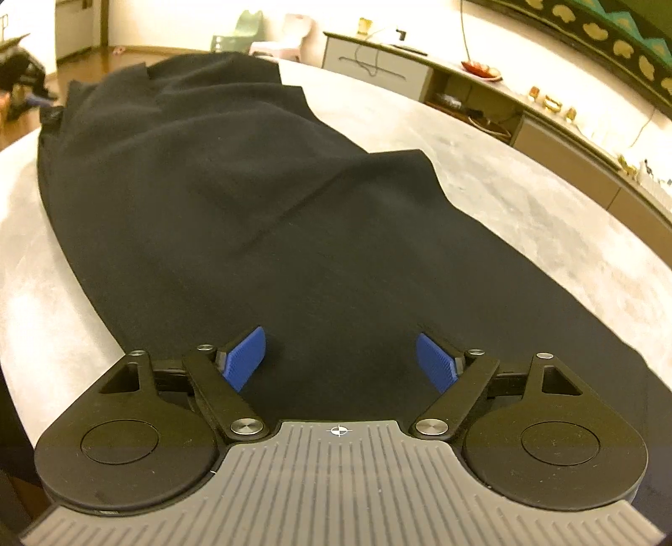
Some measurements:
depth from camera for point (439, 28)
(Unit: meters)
1.30 m.
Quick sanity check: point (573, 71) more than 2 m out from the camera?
No.
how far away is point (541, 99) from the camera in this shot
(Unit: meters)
1.24 m.
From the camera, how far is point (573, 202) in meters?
0.37 m.
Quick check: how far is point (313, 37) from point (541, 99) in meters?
1.56 m.
